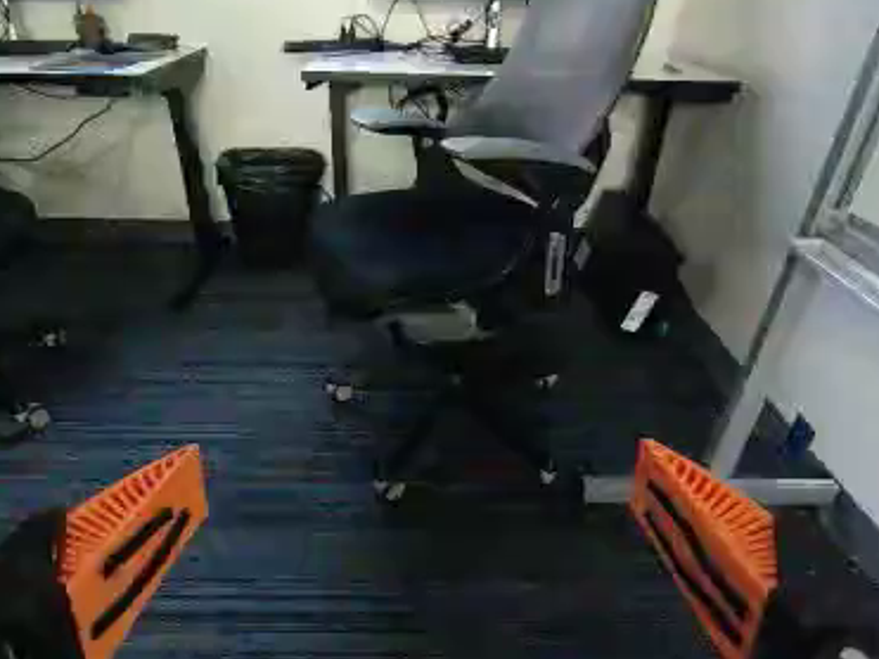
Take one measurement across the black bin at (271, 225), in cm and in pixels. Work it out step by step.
Real size ~ 42.6 cm
Opposite edges: (271, 150), (271, 266)
Apparent size = 266 - 150 = 116 px
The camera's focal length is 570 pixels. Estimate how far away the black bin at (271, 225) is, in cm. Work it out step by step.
Depth = focal length * real size / apparent size = 570 * 42.6 / 116 = 209.3 cm
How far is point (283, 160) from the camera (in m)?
2.085
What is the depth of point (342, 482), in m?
1.277
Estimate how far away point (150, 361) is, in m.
1.642
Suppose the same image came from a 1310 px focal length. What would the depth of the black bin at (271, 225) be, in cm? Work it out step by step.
Depth = focal length * real size / apparent size = 1310 * 42.6 / 116 = 481.1 cm
